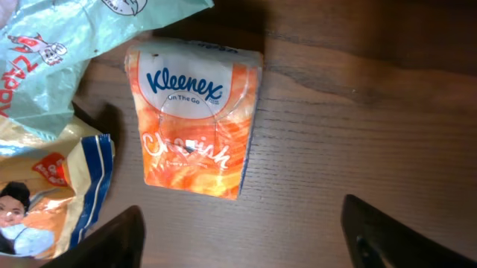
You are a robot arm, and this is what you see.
- If the photo were flipped horizontally, which side would the packet at [60, 32] be on, left or right?
- Right.
- Looking at a transparency of this image from the side where it reads correctly, is the packet at [60, 32] to the right or left?
- Left.
